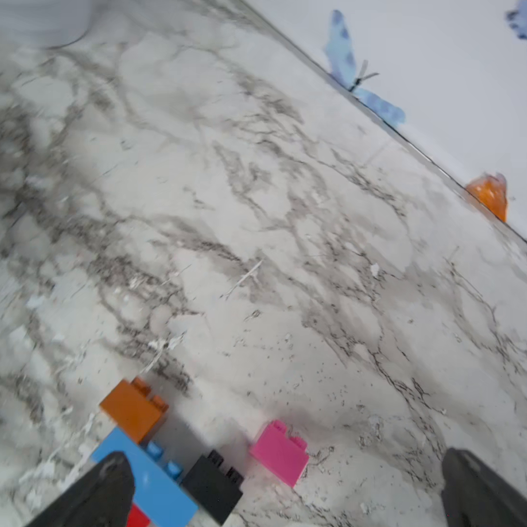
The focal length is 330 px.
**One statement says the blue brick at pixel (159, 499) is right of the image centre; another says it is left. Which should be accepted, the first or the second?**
the second

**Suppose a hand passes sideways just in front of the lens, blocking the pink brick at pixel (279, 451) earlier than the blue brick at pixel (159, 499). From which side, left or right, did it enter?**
right

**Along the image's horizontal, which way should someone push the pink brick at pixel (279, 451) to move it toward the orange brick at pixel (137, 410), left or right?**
left

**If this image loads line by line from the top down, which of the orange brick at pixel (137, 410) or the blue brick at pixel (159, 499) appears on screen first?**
the orange brick

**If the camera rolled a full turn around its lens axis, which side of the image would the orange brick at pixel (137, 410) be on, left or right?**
left

